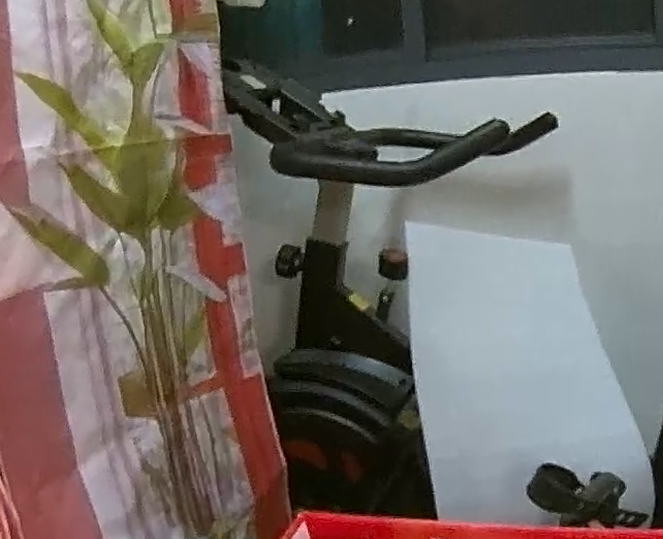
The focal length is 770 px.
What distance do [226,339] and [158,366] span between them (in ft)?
0.49

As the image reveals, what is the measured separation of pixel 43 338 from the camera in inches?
30.32

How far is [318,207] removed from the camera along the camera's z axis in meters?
1.19

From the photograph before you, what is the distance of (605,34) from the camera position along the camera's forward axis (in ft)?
4.46

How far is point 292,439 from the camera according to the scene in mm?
1270

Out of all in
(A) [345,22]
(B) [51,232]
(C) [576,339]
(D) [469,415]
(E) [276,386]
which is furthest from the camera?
(A) [345,22]

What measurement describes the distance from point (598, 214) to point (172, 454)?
809 mm

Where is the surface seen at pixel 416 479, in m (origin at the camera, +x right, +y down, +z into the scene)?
(0.128, 0.326, 1.165)

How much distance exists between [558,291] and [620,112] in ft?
1.09

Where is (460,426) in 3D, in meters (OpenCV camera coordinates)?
(0.181, 0.224, 1.073)

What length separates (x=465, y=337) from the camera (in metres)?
1.13

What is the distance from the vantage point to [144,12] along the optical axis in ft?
2.99

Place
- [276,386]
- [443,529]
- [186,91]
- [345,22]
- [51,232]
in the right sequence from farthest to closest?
[345,22] > [276,386] > [186,91] > [51,232] > [443,529]

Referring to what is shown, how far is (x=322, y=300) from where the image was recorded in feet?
3.97

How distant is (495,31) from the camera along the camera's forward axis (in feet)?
4.72

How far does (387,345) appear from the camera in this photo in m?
1.19

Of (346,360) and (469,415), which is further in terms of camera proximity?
(346,360)

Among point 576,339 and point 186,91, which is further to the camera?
point 576,339

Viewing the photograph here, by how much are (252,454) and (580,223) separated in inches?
26.70

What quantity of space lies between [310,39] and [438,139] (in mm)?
512

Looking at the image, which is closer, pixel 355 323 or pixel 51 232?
pixel 51 232

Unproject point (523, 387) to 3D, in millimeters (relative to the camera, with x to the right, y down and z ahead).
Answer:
(283, 175, 1114)

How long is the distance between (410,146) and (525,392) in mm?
483
